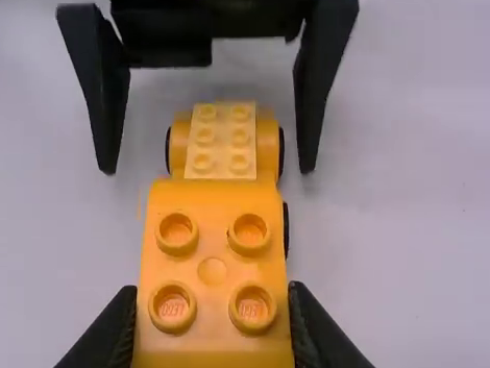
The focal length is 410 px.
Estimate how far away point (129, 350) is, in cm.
7.8
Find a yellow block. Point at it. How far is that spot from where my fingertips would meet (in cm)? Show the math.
Where the fingertips would meet: at (211, 308), depth ≈ 9.5 cm
Yellow block: at (213, 330), depth ≈ 8.3 cm
Ahead = object depth - fingertip depth = 8.3 - 9.5 = -1.2 cm
Right of the fingertips ≈ 0.0 cm
Down from the fingertips ≈ 0.0 cm
Total distance = sqrt(ahead^2 + right^2 + down^2) = sqrt((-1.2)^2 + 0.0^2 + 0.0^2) = 1.2 cm
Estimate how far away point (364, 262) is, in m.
0.190
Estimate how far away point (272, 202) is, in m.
0.097
